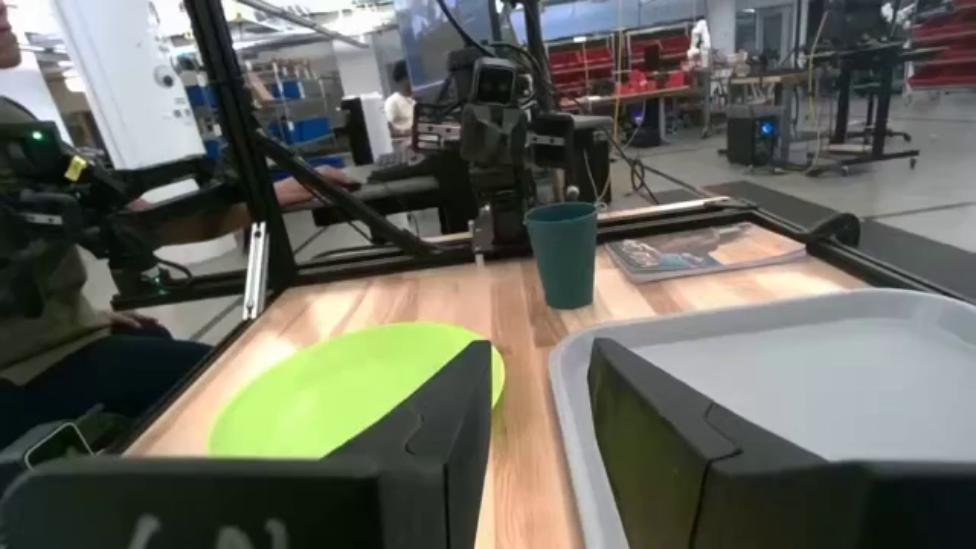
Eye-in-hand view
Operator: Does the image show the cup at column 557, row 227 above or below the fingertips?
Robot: The cup at column 557, row 227 appears above the fingertips in the image.
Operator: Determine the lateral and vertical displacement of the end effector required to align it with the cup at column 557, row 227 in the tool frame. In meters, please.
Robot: The alignment correction needed for the cup at column 557, row 227 in the gripper's frame is 0.059 meters to the right and 0.075 meters down.
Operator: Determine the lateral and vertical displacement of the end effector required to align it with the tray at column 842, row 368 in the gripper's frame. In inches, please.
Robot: The in-plane displacement from the gripper axis to the tray at column 842, row 368 amounts to 10.6 inches to the right and 5.8 inches down.
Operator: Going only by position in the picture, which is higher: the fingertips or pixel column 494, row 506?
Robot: In the picture, the fingertips appear higher than pixel column 494, row 506.
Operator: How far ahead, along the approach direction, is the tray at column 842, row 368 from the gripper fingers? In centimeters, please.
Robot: 24.1 centimeters along the approach axis.
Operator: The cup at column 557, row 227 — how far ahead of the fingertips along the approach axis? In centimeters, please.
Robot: Approx. 39.4 centimeters.
